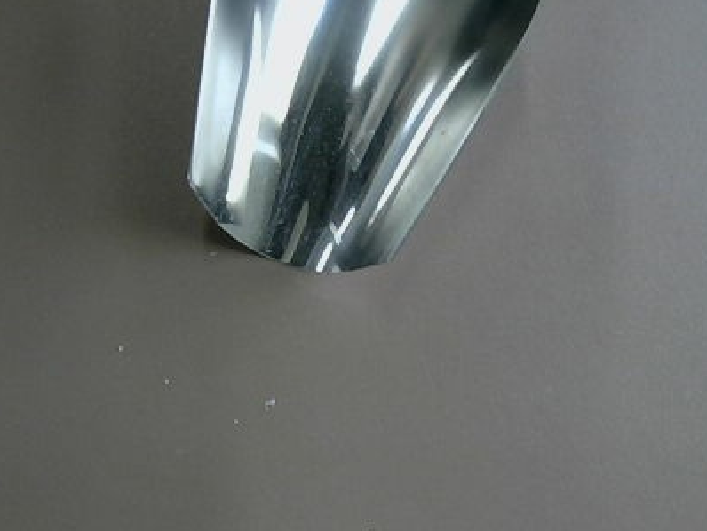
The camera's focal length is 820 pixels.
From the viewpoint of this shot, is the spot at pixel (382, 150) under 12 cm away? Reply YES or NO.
NO

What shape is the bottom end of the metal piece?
It narrows to a rounded tip with angled corners.

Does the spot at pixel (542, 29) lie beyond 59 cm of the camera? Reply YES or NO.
NO

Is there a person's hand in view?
No, there's no hand in view.

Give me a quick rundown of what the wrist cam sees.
A shiny metal piece with a curved, scoop-like end comes in from the top of the frame over a plain grey-brown surface. A few tiny pale specks are scattered on the surface below it. Nothing else stands out.

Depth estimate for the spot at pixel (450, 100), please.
26.0 cm

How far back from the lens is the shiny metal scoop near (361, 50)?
26.1 cm

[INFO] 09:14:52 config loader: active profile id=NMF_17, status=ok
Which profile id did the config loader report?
The profile id is NMF_17.

